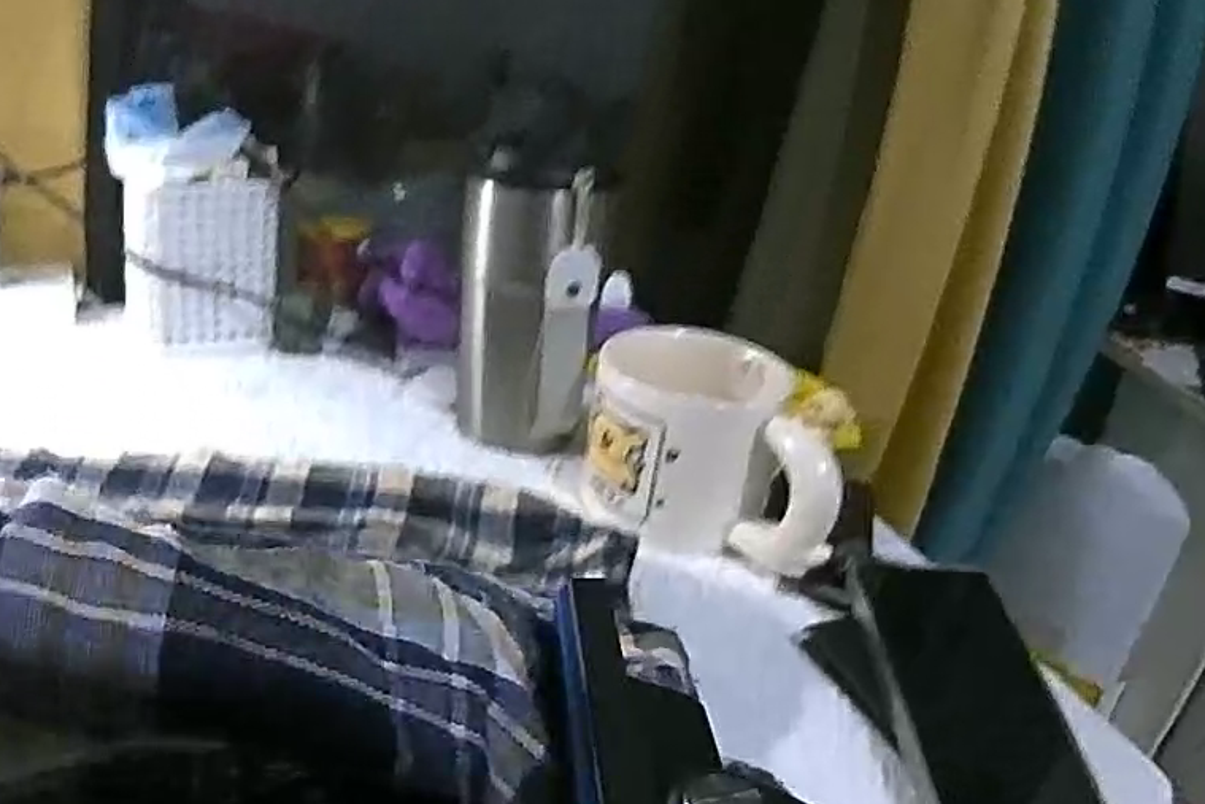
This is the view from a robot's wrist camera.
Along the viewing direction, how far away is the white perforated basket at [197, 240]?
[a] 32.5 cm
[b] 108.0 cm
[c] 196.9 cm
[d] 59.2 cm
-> [d] 59.2 cm
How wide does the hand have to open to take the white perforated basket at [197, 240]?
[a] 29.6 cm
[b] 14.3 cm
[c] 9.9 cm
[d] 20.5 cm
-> [c] 9.9 cm
